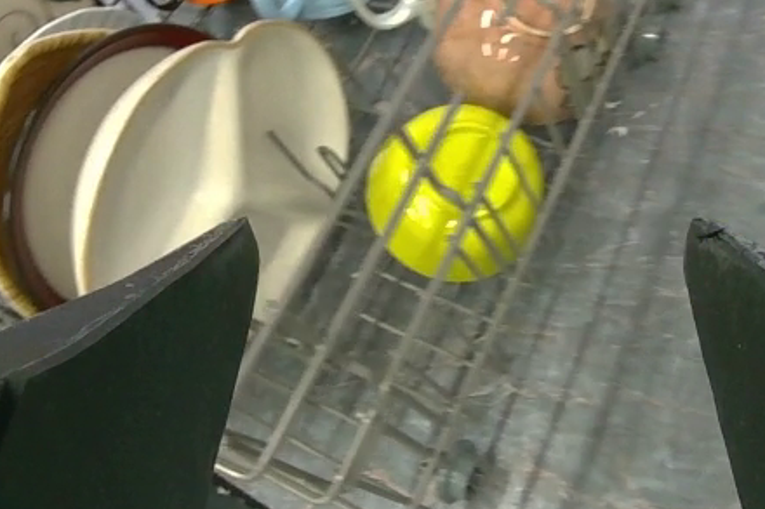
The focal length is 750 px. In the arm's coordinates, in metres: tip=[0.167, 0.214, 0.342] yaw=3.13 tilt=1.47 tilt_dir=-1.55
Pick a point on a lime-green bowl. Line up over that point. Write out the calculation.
Lime-green bowl: pixel (468, 145)
Going straight down, the gripper lands at: (662, 496)
Gap right in the picture ≈ -0.077 m
Gap up in the picture ≈ 0.179 m
Picture right, in the arm's axes = (cos(yaw), sin(yaw)) = (cos(3.13), sin(3.13)) = (-1.000, 0.012)
Picture up, in the arm's axes = (-sin(yaw), cos(yaw)) = (-0.012, -1.000)
Move = gap right · picture right + gap up · picture up = -0.077 · (-1.000, 0.012) + 0.179 · (-0.012, -1.000) = (0.075, -0.180) m
Target = tip + move = (0.167, 0.214) + (0.075, -0.180) = (0.242, 0.034) m
Distance to move = √(0.075² + (-0.180)²) = 0.195 m
Already lined up (within 0.02 m)? 0.195 ≥ 0.02, so no
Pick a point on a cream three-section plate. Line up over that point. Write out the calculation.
Cream three-section plate: pixel (186, 167)
Going straight down, the gripper lands at: (662, 496)
Gap right in the picture ≈ -0.221 m
Gap up in the picture ≈ 0.153 m
Picture right, in the arm's axes = (cos(yaw), sin(yaw)) = (cos(3.13), sin(3.13)) = (-1.000, 0.012)
Picture up, in the arm's axes = (-sin(yaw), cos(yaw)) = (-0.012, -1.000)
Move = gap right · picture right + gap up · picture up = -0.221 · (-1.000, 0.012) + 0.153 · (-0.012, -1.000) = (0.219, -0.156) m
Target = tip + move = (0.167, 0.214) + (0.219, -0.156) = (0.386, 0.058) m
Distance to move = √(0.219² + (-0.156)²) = 0.269 m
Already lined up (within 0.02 m)? 0.269 ≥ 0.02, so no
